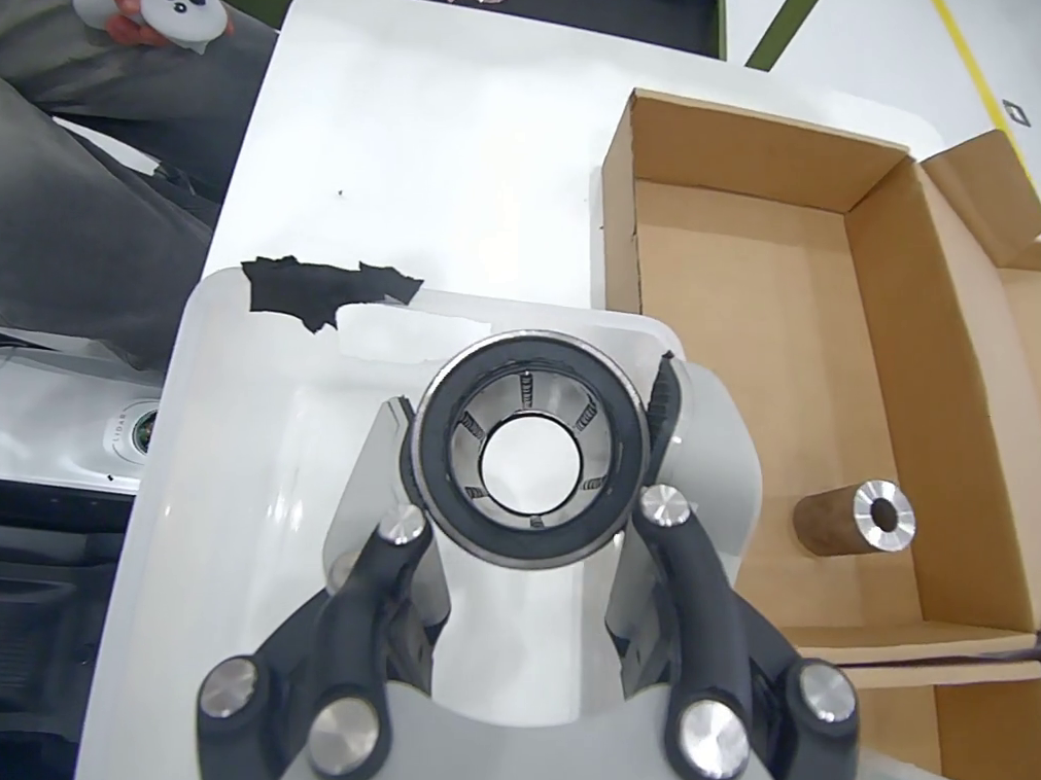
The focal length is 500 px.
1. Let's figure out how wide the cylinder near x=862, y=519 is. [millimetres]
37 millimetres
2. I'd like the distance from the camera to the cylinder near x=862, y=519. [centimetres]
25.3 centimetres
